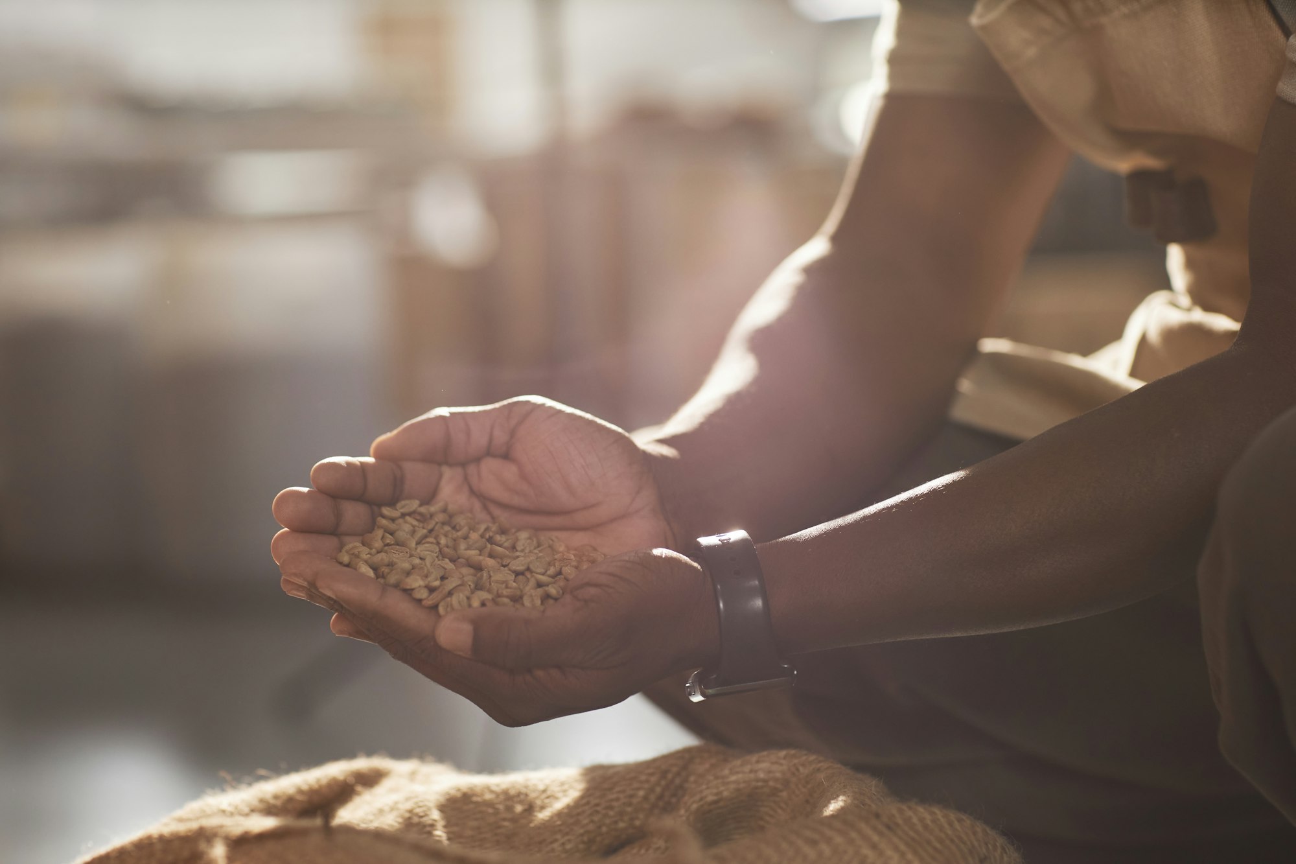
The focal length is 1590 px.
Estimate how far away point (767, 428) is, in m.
0.801
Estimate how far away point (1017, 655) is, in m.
0.745
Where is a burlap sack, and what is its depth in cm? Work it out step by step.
Pixel: (562, 817)
Opposite edges: (89, 856), (990, 830)
Span in the image = √((990 − 89)² + (856 − 830)²) = 901 px
Physical span ≈ 38.5 cm
Distance = focal length × physical span ÷ span in the image = 1590 × 38.5 ÷ 901 = 67.9 cm
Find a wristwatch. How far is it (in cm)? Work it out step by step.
Pixel: (739, 621)
Opposite edges: (731, 531), (745, 691)
Span in the image = √((745 − 731)² + (691 − 531)²) = 161 px
Physical span ≈ 6.5 cm
Distance = focal length × physical span ÷ span in the image = 1590 × 6.5 ÷ 161 = 64.2 cm
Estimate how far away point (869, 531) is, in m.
0.641
